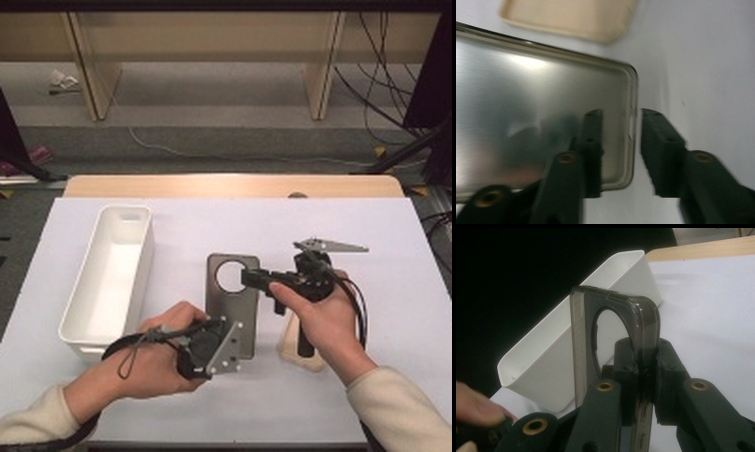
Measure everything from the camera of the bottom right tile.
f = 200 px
**Question:** I'd like the distance from the camera to the spot at pixel (677, 394).
A: 1.5 centimeters
B: 0.7 centimeters
C: 3.3 centimeters
D: 7.1 centimeters
**Answer:** D

**Question:** What's the distance from my viewpoint to the white bin located at (566, 345)?
A: 103.0 centimeters
B: 27.6 centimeters
C: 53.3 centimeters
**Answer:** B

**Question:** How do the spot at pixel (537, 436) and the spot at pixel (489, 352) compare, which is closer to the camera?
A: the spot at pixel (537, 436)
B: the spot at pixel (489, 352)
**Answer:** A

